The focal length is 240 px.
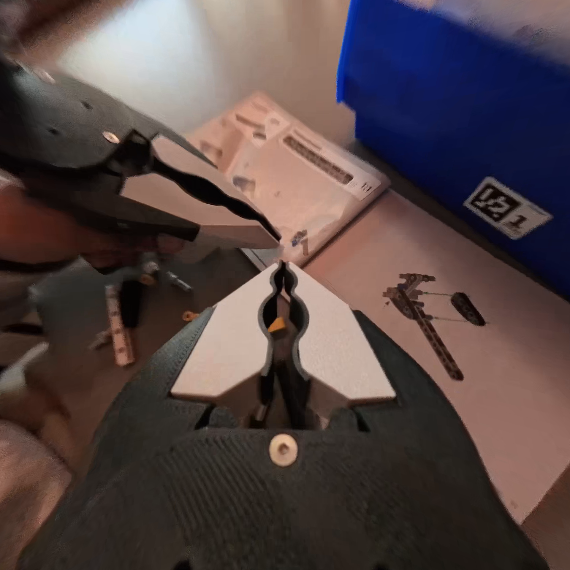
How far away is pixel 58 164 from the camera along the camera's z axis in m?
0.10

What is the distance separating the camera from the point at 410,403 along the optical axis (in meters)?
0.06

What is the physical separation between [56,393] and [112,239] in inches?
5.80

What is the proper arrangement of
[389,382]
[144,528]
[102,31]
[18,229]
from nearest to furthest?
[144,528]
[389,382]
[18,229]
[102,31]

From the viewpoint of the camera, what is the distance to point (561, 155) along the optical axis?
4.27 inches

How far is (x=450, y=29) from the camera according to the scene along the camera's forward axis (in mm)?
109

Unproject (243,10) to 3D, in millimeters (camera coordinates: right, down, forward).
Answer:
(-54, -356, 310)

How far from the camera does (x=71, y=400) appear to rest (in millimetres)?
188

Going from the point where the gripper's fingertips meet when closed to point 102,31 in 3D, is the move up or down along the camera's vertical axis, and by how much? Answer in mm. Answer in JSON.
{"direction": "up", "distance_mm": 353}

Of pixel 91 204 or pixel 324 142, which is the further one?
pixel 324 142

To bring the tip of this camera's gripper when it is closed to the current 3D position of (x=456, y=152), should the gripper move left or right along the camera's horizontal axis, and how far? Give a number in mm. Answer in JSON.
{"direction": "right", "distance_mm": 107}

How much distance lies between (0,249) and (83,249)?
38 mm

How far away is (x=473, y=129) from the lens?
13.1 centimetres

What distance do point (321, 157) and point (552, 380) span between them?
219 millimetres

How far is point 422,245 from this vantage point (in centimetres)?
18.0

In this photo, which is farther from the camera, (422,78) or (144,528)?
(422,78)

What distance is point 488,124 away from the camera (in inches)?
4.88

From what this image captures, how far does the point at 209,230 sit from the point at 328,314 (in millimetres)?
91

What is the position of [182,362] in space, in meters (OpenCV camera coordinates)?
(-0.031, 0.024, 0.073)

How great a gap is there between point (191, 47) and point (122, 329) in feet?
1.17

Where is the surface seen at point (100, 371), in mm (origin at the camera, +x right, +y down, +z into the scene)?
(-148, 70, 191)

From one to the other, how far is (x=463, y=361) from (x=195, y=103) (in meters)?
0.35

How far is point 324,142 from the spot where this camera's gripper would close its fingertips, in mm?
131

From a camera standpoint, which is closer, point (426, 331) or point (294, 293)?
point (294, 293)

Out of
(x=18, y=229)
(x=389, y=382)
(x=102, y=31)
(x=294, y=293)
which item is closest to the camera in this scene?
(x=389, y=382)

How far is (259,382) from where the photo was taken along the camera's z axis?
7.0cm

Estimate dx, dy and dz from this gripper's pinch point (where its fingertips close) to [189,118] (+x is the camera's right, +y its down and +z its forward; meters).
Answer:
(-0.106, -0.169, 0.112)
